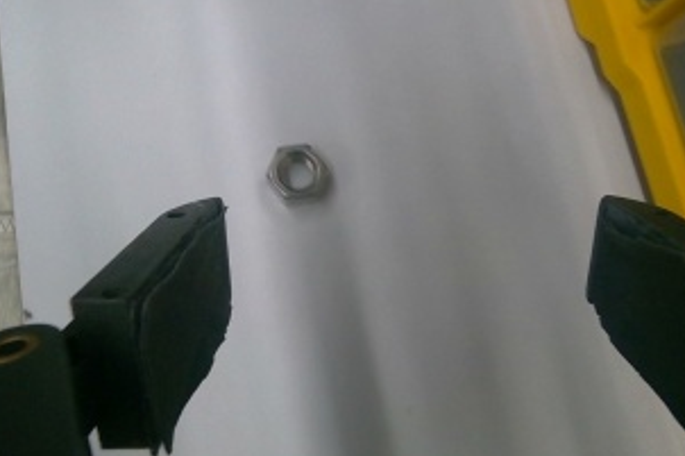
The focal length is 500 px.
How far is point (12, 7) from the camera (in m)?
0.194
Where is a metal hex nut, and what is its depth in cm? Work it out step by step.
Pixel: (300, 155)
Edges: (268, 173), (330, 173)
Size in pixels = 330 - 268 = 62 px
Actual size: about 2.4 cm
Distance = focal length * actual size / size in pixels = 500 * 2.4 / 62 = 19.4 cm
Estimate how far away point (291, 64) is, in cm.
20.5
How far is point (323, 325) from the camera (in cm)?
18.6
